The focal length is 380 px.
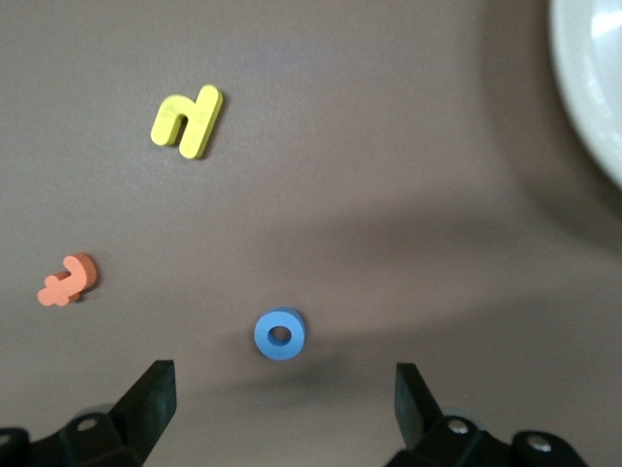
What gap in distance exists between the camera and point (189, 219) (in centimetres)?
18.4

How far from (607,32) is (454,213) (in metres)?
0.091

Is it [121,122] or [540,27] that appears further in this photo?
[121,122]

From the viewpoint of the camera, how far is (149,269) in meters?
0.190

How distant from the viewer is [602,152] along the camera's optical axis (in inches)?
5.46

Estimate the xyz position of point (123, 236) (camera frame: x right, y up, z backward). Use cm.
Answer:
(-9.5, -0.1, -18.8)

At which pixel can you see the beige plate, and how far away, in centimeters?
(592,88), 14.1 centimeters

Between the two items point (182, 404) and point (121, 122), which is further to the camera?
point (182, 404)

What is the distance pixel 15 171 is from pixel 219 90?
0.370 feet

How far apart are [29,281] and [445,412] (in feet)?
0.740

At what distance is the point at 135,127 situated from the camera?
0.180 metres

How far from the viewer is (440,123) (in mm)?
168

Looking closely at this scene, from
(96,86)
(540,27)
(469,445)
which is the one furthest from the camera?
(96,86)

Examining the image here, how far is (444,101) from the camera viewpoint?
16.7cm

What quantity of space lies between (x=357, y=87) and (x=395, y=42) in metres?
0.025

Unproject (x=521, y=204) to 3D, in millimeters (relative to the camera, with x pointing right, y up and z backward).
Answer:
(95, 14, -170)

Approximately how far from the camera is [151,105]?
177 millimetres

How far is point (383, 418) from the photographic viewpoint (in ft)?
0.631
